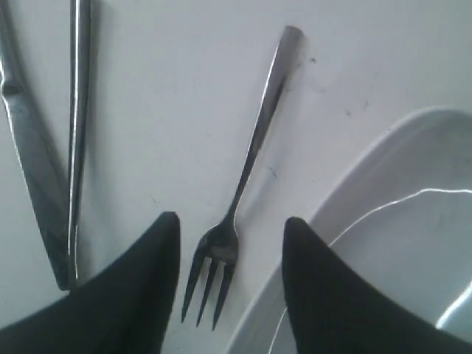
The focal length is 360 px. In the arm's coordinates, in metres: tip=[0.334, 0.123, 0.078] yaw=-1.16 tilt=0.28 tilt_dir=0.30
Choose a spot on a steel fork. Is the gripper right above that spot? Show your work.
Steel fork: pixel (247, 178)
Going straight down, the gripper lands at: (228, 214)
Gap right in the picture ≈ 0.010 m
Gap up in the picture ≈ 0.018 m
Picture right, in the arm's axes = (cos(yaw), sin(yaw)) = (cos(-1.16), sin(-1.16)) = (0.399, -0.917)
Picture up, in the arm's axes = (-sin(yaw), cos(yaw)) = (0.917, 0.399)
Move = gap right × picture right + gap up × picture up = 0.010 × (0.399, -0.917) + 0.018 × (0.917, 0.399) = (0.020, -0.002) m
New position = tip + move = (0.334, 0.123) + (0.020, -0.002) = (0.354, 0.121) m
Length of the move = √(0.020² + (-0.002)²) = 0.02010 m
Lined up (within 0.02 m)? 0.02010 ≥ 0.02, so no
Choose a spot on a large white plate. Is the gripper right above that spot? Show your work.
Large white plate: pixel (398, 244)
Going straight down, the gripper lands at: (228, 214)
Gap right in the picture ≈ 0.094 m
Gap up in the picture ≈ -0.017 m
Picture right, in the arm's axes = (cos(yaw), sin(yaw)) = (cos(-1.16), sin(-1.16)) = (0.399, -0.917)
Picture up, in the arm's axes = (-sin(yaw), cos(yaw)) = (0.917, 0.399)
Move = gap right × picture right + gap up × picture up = 0.094 × (0.399, -0.917) + (-0.017) × (0.917, 0.399) = (0.022, -0.093) m
New position = tip + move = (0.334, 0.123) + (0.022, -0.093) = (0.356, 0.030) m
Length of the move = √(0.022² + (-0.093)²) = 0.096 m
Lined up (within 0.02 m)? 0.096 ≥ 0.02, so no
